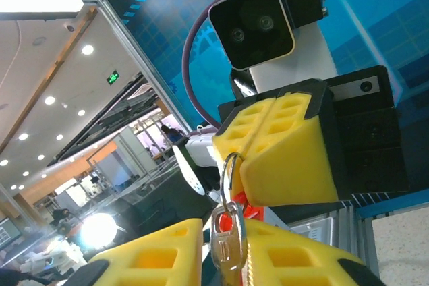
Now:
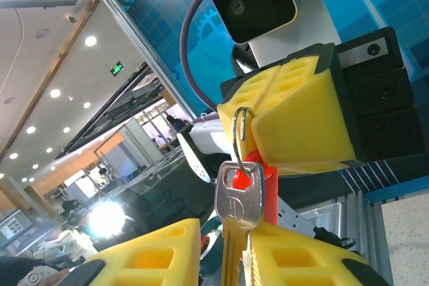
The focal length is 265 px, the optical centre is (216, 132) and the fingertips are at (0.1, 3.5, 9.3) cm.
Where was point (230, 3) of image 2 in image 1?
[231, 31]
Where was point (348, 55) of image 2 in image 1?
[342, 89]
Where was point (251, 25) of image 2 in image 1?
[250, 53]
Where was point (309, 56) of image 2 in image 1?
[303, 94]
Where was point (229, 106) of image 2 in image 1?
[222, 140]
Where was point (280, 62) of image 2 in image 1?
[276, 93]
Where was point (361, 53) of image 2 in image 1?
[354, 88]
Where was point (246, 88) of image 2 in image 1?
[241, 119]
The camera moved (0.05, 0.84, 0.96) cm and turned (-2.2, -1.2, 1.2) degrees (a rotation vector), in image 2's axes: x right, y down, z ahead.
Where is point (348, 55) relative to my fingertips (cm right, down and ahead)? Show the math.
In image 1: (342, 89)
Lens distortion: small
Corrected for the turn = (342, 89) rotated by (2.2, 1.2, -1.2) degrees = (349, 75)
Parallax in y = 75 - 55 = 20 px
Pixels from centre = 75 - 132 = -57 px
Depth = (focal length * move down - pixels from centre * move ahead) / parallax = (265 * 0.84 - (-57) * 0.96) / 20 = (222.6 - (-54.72)) / 20 = 277.32 / 20 = 13.9 cm
Right of the camera = (x - centre x) * depth / focal length = (348 - 216) * 13.9 / 265 = 6.9 cm
Down from the camera = (y - centre y) * depth / focal length = (55 - 132) * 13.9 / 265 = -4.0 cm
Offset = (right, down, depth) - fingertips = (6.9, -4.0, 13.9) - (0.1, 3.5, 9.3) = (6.8, -7.5, 4.6) cm
Between the fingers? no
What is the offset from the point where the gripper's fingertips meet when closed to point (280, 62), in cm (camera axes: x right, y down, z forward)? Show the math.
In image 1: (276, 93)
Lens distortion: small
Corrected for the turn = (276, 93) rotated by (2.2, 1.2, -1.2) degrees = (281, 81)
Parallax in y = 81 - 62 = 19 px
Pixels from centre = 81 - 132 = -51 px
Depth = (focal length * move down - pixels from centre * move ahead) / parallax = (265 * 0.84 - (-51) * 0.96) / 19 = (222.6 - (-48.96)) / 19 = 271.56 / 19 = 14.3 cm
Right of the camera = (x - centre x) * depth / focal length = (280 - 216) * 14.3 / 265 = 3.5 cm
Down from the camera = (y - centre y) * depth / focal length = (62 - 132) * 14.3 / 265 = -3.8 cm
Offset = (right, down, depth) - fingertips = (3.5, -3.8, 14.3) - (0.1, 3.5, 9.3) = (3.4, -7.3, 5.0) cm
Between the fingers? no
